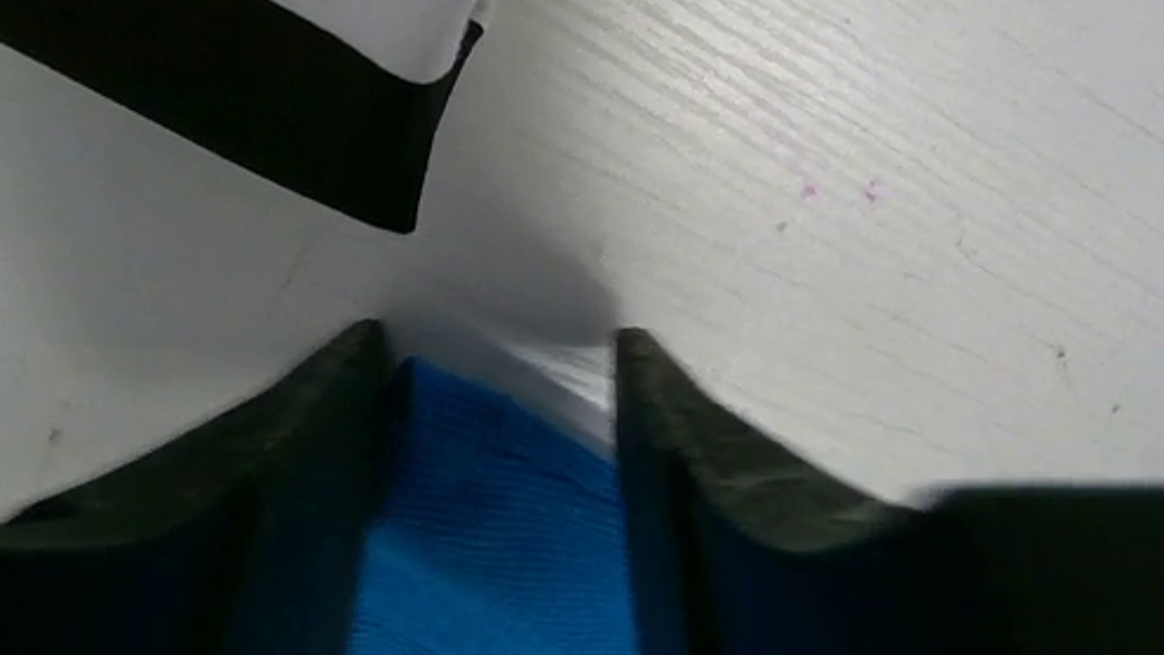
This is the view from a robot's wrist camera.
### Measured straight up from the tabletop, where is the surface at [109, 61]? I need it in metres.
0.035 meters.

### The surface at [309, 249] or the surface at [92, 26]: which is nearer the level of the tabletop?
The surface at [309, 249].

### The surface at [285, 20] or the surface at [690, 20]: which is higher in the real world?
The surface at [285, 20].

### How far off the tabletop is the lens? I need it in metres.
0.137 meters.

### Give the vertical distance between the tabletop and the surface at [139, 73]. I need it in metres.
0.035 meters.

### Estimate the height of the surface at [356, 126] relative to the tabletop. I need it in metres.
0.036 meters.

